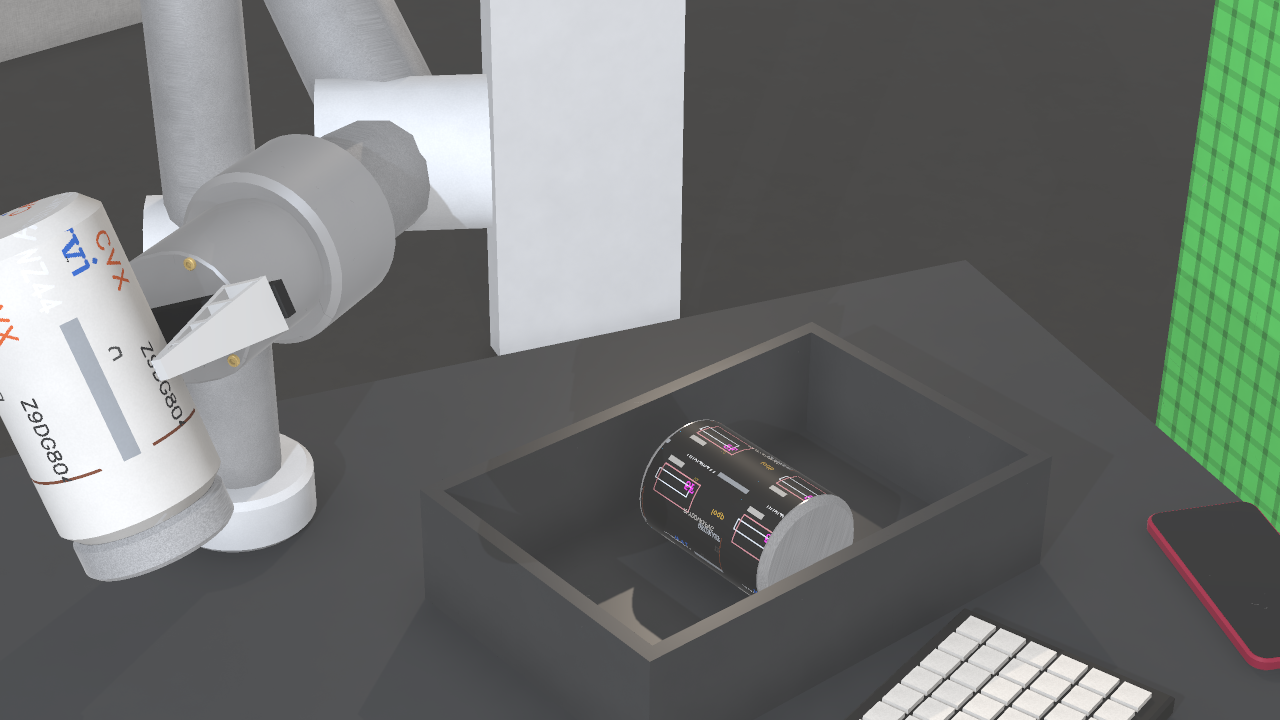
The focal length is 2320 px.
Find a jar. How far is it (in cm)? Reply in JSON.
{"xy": [99, 396], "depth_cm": 80.4}
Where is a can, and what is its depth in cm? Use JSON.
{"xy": [740, 507], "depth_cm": 129.6}
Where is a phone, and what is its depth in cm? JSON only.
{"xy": [1229, 571], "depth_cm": 134.8}
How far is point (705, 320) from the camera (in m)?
1.61
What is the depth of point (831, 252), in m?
3.61
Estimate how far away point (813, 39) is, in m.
4.34
